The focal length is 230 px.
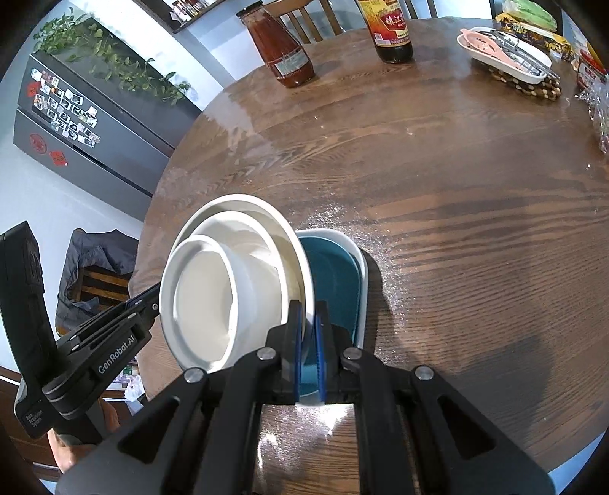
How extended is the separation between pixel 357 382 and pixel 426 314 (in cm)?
11.8

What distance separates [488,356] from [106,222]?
6.814 ft

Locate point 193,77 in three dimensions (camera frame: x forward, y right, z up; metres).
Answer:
(0.953, -0.639, 0.977)

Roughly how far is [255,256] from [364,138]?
0.190 metres

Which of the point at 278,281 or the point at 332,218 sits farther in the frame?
the point at 332,218

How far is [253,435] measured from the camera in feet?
0.152

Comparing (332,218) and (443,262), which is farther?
(332,218)

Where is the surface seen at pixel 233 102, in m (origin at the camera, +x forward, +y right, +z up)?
(0.444, -0.165, 0.337)

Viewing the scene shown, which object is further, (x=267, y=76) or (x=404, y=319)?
(x=267, y=76)

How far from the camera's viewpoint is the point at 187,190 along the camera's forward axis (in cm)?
38.0

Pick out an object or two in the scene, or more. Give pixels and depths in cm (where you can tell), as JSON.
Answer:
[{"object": "teal plate", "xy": [335, 274], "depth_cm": 17.6}, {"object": "fridge", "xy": [76, 114]}]

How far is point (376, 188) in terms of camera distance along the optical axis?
21.4 centimetres

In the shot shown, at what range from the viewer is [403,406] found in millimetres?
63

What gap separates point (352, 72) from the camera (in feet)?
0.985

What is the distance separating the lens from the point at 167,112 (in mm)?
996

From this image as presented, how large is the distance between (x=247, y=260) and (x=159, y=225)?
1.197ft

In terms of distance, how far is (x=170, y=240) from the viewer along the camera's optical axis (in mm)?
351

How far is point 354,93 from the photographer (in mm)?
278
